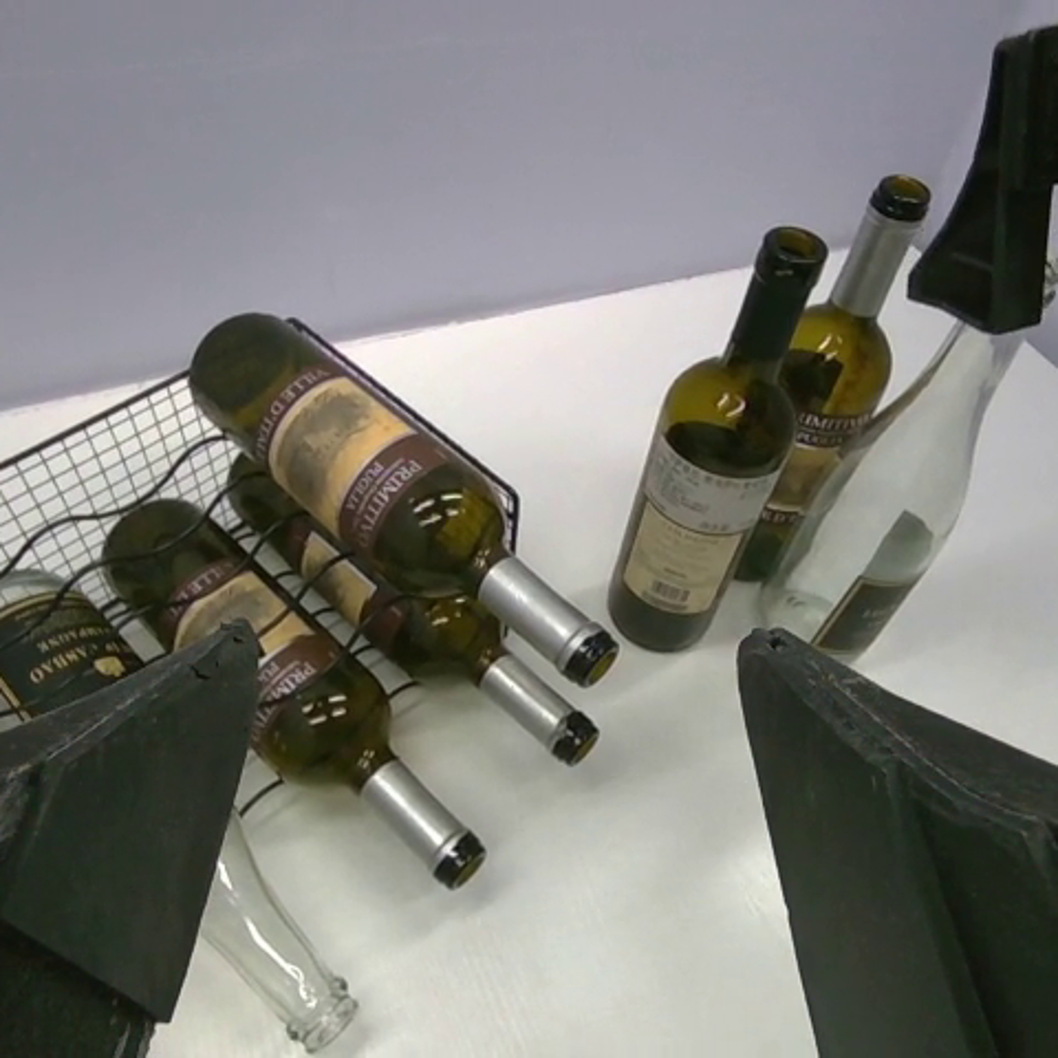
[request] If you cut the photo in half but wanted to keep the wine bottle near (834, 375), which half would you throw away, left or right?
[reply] left
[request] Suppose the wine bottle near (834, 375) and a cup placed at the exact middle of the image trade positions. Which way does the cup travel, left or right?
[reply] right
